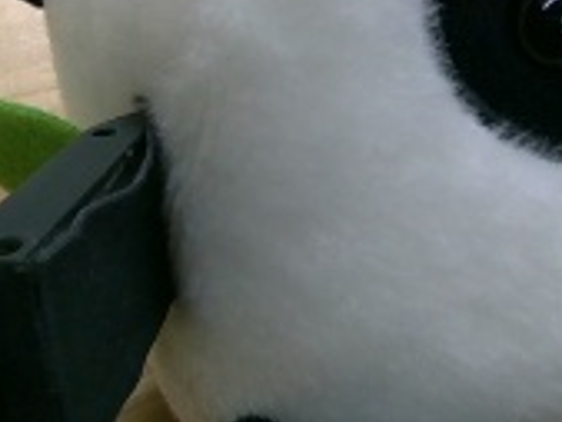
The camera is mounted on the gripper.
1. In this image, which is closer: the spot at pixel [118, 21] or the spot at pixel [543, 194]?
the spot at pixel [543, 194]
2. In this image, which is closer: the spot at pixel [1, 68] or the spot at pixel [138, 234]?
the spot at pixel [138, 234]
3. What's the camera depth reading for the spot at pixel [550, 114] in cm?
6.8 centimetres
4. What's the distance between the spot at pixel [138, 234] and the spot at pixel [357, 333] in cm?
2.7 centimetres
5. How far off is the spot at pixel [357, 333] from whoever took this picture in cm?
7.4 centimetres
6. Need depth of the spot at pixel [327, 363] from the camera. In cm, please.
7.6 centimetres
